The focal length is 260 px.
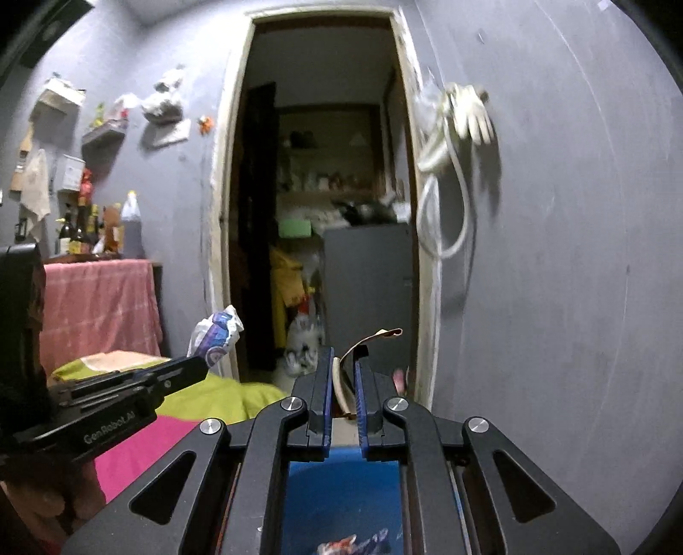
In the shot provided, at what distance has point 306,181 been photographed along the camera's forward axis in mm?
2030

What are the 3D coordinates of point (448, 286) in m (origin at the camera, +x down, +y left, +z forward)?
(0.005, -0.363, 0.824)

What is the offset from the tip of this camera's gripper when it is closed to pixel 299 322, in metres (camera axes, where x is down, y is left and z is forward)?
(0.219, 0.263, 1.609)

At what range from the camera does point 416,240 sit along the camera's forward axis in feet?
2.958

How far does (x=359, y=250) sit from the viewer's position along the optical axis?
46.52 inches

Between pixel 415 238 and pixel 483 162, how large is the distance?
1.245 feet

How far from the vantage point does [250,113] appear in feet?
4.687

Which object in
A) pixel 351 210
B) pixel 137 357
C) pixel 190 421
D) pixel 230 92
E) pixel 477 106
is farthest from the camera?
pixel 351 210

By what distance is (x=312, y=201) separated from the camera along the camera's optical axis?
2047 millimetres

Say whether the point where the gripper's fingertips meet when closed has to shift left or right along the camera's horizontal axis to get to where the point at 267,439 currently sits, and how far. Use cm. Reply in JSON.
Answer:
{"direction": "left", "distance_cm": 2.1}

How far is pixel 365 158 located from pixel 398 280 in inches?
51.51

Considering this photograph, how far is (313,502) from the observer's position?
1.101ft

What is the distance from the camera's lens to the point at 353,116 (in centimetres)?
197.6

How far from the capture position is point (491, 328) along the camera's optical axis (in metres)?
0.645

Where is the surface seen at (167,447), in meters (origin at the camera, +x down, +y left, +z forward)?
(0.196, 0.206, 0.220)

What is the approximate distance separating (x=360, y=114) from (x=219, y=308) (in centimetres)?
204.3

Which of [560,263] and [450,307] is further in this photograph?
[450,307]

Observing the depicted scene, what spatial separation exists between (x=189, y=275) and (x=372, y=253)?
78.1 centimetres

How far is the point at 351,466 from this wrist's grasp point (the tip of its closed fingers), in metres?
0.351

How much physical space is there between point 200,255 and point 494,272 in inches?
36.17

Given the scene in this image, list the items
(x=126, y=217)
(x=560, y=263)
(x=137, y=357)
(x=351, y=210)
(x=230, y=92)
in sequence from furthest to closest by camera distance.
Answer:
(x=351, y=210)
(x=230, y=92)
(x=126, y=217)
(x=137, y=357)
(x=560, y=263)

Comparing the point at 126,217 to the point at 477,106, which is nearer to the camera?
the point at 477,106

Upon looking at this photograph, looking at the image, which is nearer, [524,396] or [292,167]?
[524,396]

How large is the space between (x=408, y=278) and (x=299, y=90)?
5.703 ft

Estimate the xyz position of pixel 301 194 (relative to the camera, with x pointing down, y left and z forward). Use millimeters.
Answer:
(-736, 306, 2031)

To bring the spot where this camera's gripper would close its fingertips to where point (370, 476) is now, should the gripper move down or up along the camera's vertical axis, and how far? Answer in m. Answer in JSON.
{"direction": "down", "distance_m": 0.284}

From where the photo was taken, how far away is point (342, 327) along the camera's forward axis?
1.207 m
